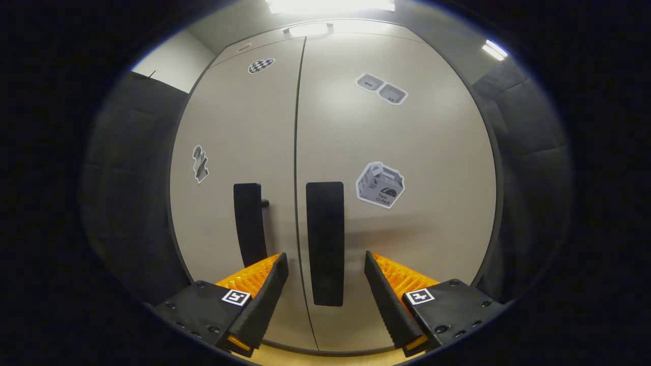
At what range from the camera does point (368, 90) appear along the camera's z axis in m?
0.154

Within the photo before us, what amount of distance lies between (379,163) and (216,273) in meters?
0.280

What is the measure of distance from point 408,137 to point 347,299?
0.707 feet

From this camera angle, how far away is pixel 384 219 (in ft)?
0.487

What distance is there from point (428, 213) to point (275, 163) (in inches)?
6.63

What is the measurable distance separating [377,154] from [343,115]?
0.192ft

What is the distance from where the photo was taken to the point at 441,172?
14.0 cm

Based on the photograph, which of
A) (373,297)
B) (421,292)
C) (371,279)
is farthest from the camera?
(373,297)

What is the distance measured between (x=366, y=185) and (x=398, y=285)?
0.103m

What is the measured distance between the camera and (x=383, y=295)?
0.260 feet

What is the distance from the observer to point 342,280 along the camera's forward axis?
0.397 feet

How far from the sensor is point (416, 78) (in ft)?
0.474

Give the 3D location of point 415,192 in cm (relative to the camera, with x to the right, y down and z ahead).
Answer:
(8.7, 0.6, 14.4)

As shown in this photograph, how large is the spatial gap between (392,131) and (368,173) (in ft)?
0.186

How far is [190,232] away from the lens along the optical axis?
18.1 cm

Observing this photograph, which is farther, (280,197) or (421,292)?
(280,197)

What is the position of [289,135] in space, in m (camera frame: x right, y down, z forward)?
(-0.040, -0.061, 0.164)

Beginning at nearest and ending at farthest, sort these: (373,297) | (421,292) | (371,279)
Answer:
1. (421,292)
2. (371,279)
3. (373,297)

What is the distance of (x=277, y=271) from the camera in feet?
0.371

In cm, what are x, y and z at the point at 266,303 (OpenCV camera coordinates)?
(-3.8, 8.2, 7.2)

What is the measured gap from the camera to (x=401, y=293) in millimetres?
72

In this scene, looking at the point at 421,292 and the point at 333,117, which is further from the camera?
the point at 333,117

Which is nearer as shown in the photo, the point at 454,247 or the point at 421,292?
the point at 421,292
